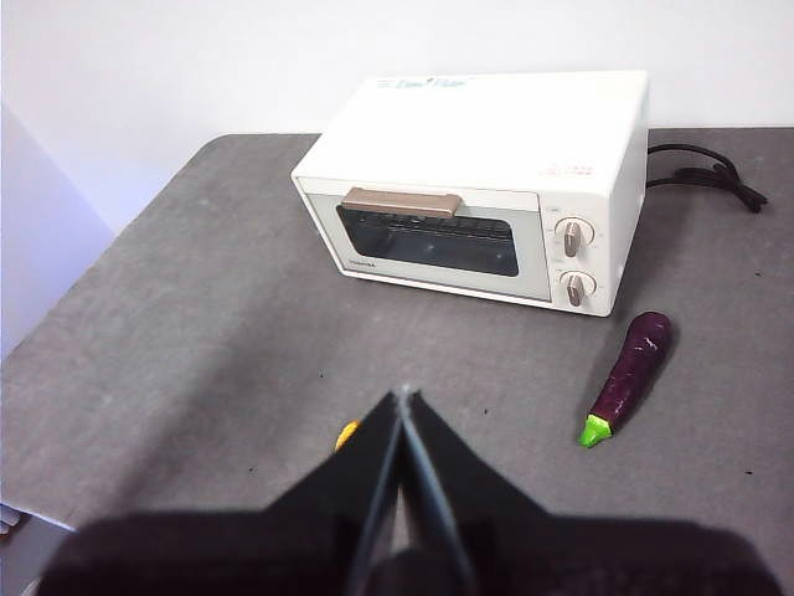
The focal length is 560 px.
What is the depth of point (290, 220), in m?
0.932
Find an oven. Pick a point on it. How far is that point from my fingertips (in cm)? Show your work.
Where the fingertips would meet: at (406, 404), depth ~ 13.4 cm
Oven: at (485, 186), depth ~ 54.8 cm
Forward = object depth - fingertip depth = 54.8 - 13.4 = 41.4 cm
Right of the fingertips ~ 7.7 cm
Down from the fingertips ~ -13.3 cm
Total distance = sqrt(forward**2 + right**2 + down**2) = sqrt(41.4**2 + 7.7**2 + (-13.3)**2) = 44.2 cm
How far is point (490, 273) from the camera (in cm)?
65.2
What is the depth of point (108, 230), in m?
1.666
